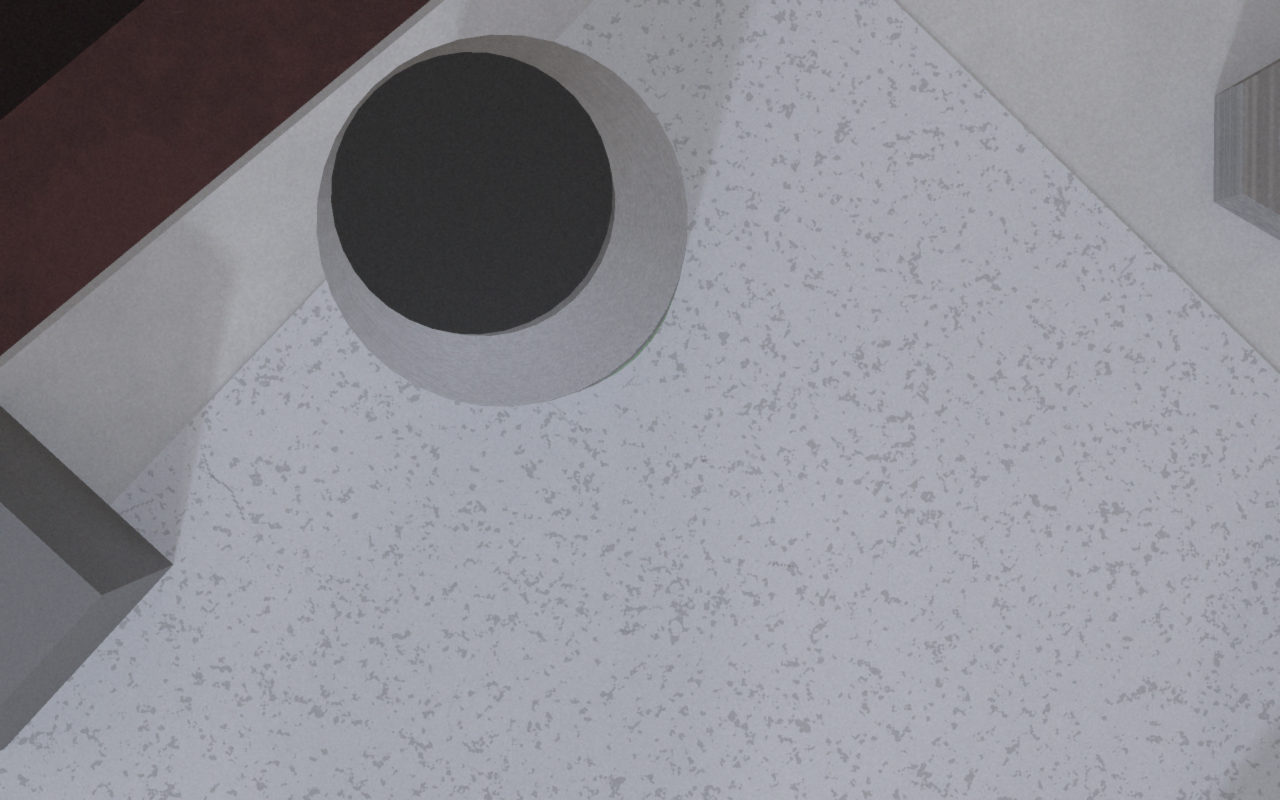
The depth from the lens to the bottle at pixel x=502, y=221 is 20.4 cm.
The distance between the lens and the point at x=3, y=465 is 31.1 cm.
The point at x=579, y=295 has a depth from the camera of 22.3 cm.
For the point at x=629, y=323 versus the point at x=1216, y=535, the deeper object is the point at x=1216, y=535.
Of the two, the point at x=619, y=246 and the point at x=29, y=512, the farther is the point at x=29, y=512.
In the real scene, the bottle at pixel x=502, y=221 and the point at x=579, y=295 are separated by 2.1 cm, point to point.
